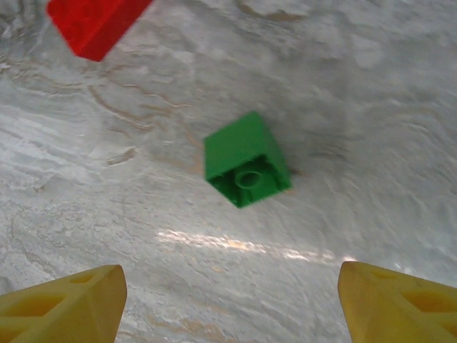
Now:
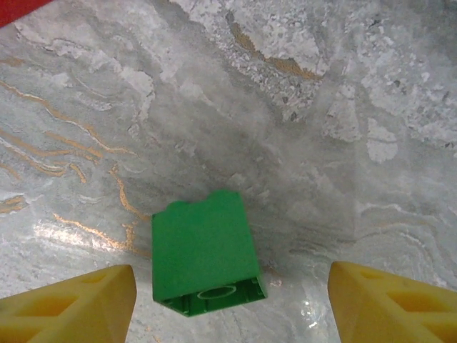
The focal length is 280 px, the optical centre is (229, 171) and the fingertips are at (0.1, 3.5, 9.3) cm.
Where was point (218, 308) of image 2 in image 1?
[258, 199]
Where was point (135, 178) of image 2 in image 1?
[194, 122]
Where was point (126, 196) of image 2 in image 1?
[190, 135]
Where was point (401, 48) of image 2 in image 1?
out of view
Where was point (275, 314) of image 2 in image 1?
[308, 208]
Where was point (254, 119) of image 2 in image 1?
[263, 61]
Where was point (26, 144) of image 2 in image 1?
[131, 115]
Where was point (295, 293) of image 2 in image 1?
[321, 189]
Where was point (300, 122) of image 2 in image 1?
[297, 54]
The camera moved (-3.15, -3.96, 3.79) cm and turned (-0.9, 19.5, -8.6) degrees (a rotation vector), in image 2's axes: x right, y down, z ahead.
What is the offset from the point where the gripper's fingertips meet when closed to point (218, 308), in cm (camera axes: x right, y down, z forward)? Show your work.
Same point in image 1: (258, 199)
Lens distortion: small
Without the rotation = (258, 199) rotated by (0.9, -19.5, 8.6) degrees = (157, 192)
Shift in y = 192 − 308 = -116 px
Pixels from centre = 192 − 171 = 21 px
Depth = (focal length × move down − pixels from centre × move ahead) ÷ shift = (280 × (-3.96) − 21 × 3.79) ÷ (-116) = (-1108.8 − 79.59) ÷ (-116) = -1188.39 ÷ (-116) = 10.2 cm
Right of the camera = (x − centre x) × depth ÷ focal length = (218 − 229) × 10.2 ÷ 280 = -0.4 cm
Down from the camera = (y − centre y) × depth ÷ focal length = (308 − 171) × 10.2 ÷ 280 = 5.0 cm
Offset = (right, down, depth) − fingertips = (-0.4, 5.0, 10.2) − (0.1, 3.5, 9.3) = (-0.5, 1.5, 0.9) cm
Would closing now pinch that exact spot? maybe
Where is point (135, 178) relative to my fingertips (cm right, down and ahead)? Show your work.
Same point in image 1: (194, 122)
Lens distortion: small
Without the rotation = (194, 122) rotated by (0.9, -19.5, 8.6) degrees = (98, 99)
Shift in y = 99 − 178 = -79 px
Pixels from centre = 99 − 171 = -72 px
Depth = (focal length × move down − pixels from centre × move ahead) ÷ shift = (280 × (-3.96) − (-72) × 3.79) ÷ (-79) = (-1108.8 − (-272.88)) ÷ (-79) = -835.92 ÷ (-79) = 10.6 cm
Right of the camera = (x − centre x) × depth ÷ focal length = (135 − 229) × 10.6 ÷ 280 = -3.6 cm
Down from the camera = (y − centre y) × depth ÷ focal length = (178 − 171) × 10.6 ÷ 280 = 0.3 cm
Offset = (right, down, depth) − fingertips = (-3.6, 0.3, 10.6) − (0.1, 3.5, 9.3) = (-3.7, -3.2, 1.3) cm
Would closing now pinch that exact spot? no
